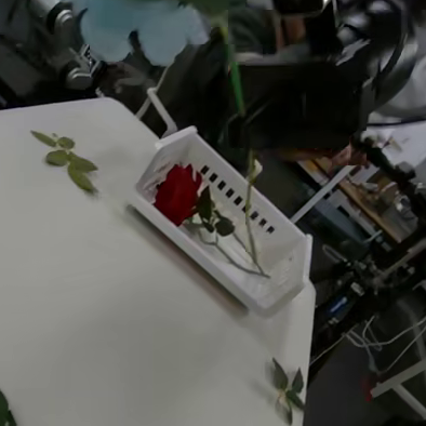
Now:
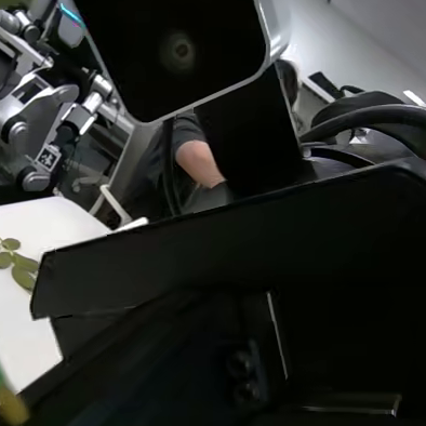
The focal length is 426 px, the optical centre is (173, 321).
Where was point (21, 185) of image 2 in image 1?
[64, 82]
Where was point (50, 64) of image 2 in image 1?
out of view
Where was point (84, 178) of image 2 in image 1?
[127, 79]
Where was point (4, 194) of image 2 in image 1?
[47, 90]
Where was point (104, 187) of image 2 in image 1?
[151, 90]
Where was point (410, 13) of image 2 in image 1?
out of view
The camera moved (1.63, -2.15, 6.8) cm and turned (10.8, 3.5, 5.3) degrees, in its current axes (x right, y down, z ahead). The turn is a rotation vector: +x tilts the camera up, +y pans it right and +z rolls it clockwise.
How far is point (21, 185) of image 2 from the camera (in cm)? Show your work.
Same point in image 1: (64, 82)
Lens distortion: small
Corrected for the turn = (64, 82) rotated by (-10.8, -3.5, -5.3) degrees = (29, 186)
Parallax in x = 29 - 21 = 8 px, too small to triangulate
Depth ≈ 221.6 cm
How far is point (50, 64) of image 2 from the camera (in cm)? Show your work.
Same point in image 1: out of view, so can't triangulate
Depth ≈ 201.2 cm
